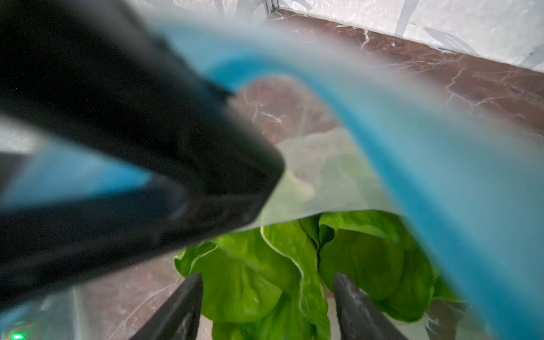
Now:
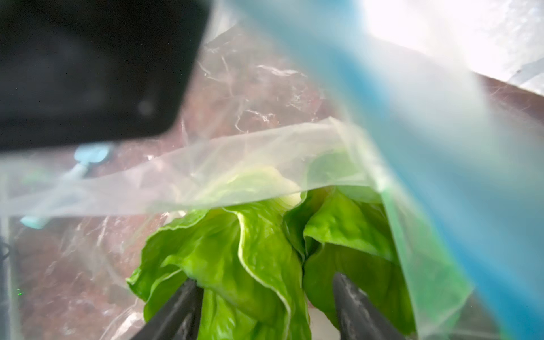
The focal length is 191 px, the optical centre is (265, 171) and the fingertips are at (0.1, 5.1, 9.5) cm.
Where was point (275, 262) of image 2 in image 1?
[291, 241]
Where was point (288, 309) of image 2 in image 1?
[302, 274]
